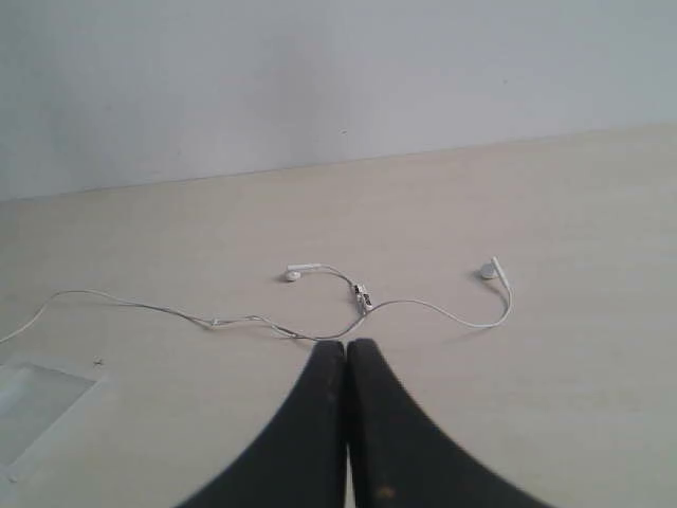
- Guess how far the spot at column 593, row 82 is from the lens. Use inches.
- 26.2 in
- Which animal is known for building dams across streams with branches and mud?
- The beaver.
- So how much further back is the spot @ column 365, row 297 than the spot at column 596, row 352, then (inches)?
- 3.9 in
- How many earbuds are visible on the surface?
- There are two earbuds visible.
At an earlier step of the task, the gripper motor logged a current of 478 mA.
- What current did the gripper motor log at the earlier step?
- The gripper motor logged a current of 478 mA.
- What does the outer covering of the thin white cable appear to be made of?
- It appears to be made of a flexible plastic or rubber.
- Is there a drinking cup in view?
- No, there is not.
